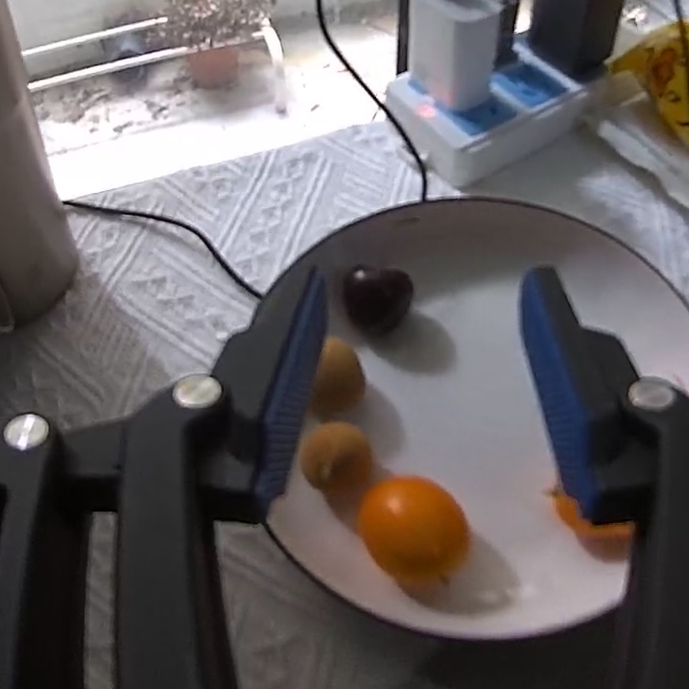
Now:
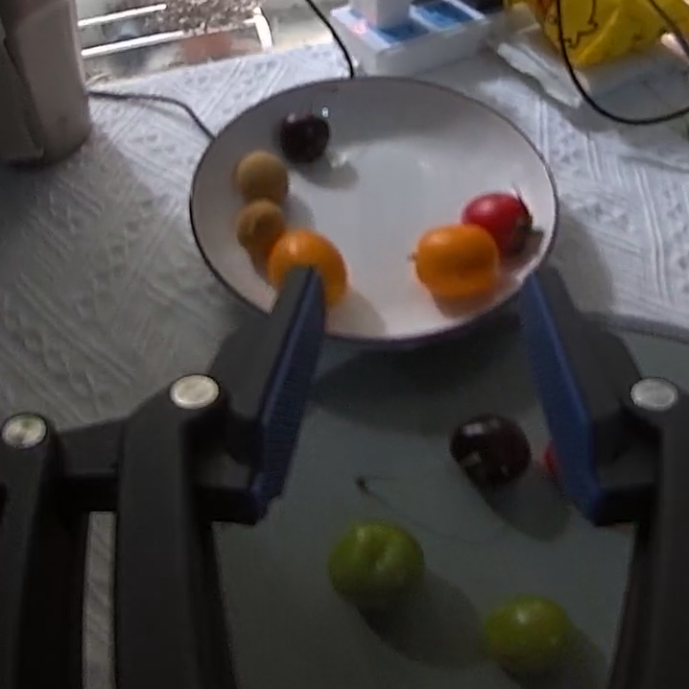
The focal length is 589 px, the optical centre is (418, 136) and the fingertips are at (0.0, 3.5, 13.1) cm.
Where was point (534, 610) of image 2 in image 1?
out of view
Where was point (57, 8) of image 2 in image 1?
[7, 125]
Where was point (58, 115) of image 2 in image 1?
[26, 265]
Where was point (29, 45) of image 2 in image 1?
out of view
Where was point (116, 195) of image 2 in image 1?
[120, 377]
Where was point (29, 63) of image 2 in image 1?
out of view
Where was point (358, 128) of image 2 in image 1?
[446, 273]
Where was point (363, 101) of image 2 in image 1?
[450, 235]
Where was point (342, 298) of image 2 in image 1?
[464, 557]
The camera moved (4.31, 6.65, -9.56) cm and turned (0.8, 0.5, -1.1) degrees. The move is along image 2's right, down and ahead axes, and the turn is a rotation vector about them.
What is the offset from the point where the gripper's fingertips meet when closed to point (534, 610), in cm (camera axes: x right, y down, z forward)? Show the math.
In image 1: out of view, so can't triangulate
Depth ≈ 13.6 cm
Right of the camera ≈ 3.6 cm
Down from the camera ≈ 14.7 cm
Offset = (right, down, depth) − fingertips = (3.6, 14.7, 13.6) − (0.0, 3.5, 13.1) = (3.6, 11.2, 0.5) cm
Between the fingers? no
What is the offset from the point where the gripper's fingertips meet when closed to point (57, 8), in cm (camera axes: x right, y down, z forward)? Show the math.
In image 1: (7, 125)
Lens distortion: too large to triangulate
Depth ≈ 26.7 cm
Right of the camera ≈ -19.3 cm
Down from the camera ≈ -6.9 cm
Offset = (right, down, depth) − fingertips = (-19.3, -6.9, 26.7) − (0.0, 3.5, 13.1) = (-19.3, -10.4, 13.6) cm
Between the fingers? no
